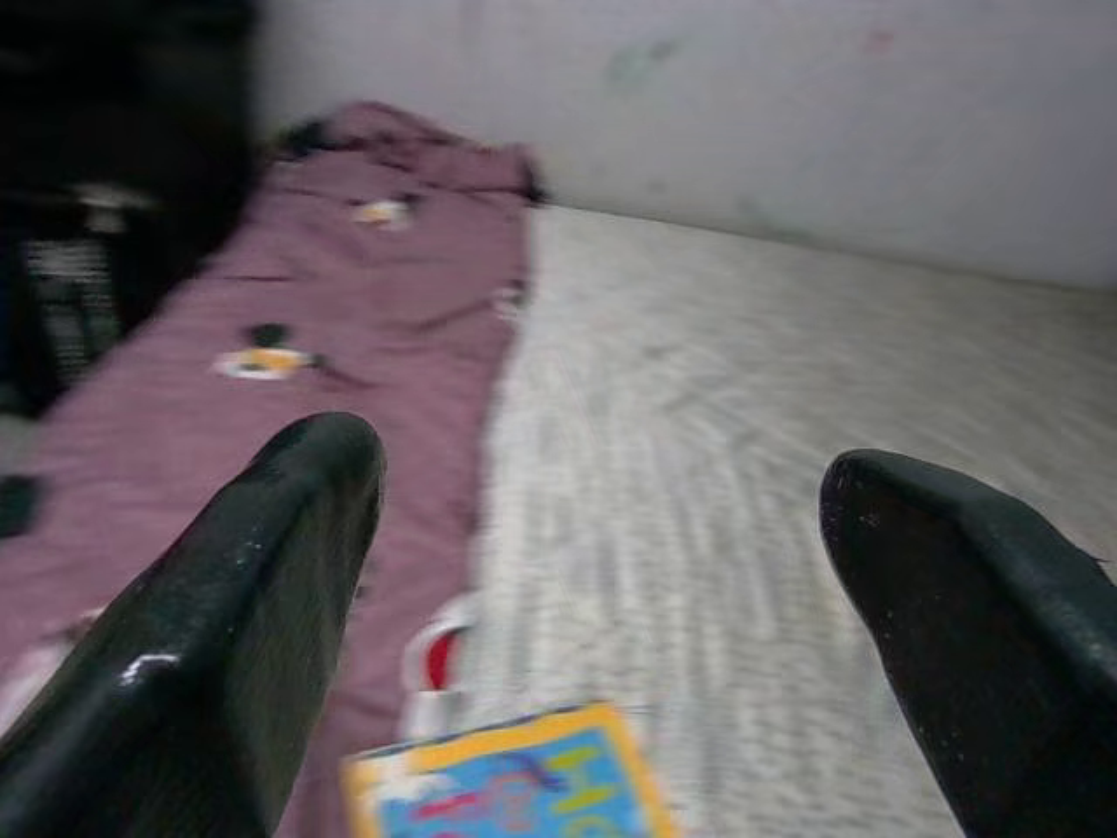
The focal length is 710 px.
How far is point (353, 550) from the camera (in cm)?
9.3
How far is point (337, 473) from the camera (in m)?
0.08
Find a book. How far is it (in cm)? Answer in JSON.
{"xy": [508, 781], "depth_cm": 45.2}
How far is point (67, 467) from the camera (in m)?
0.61
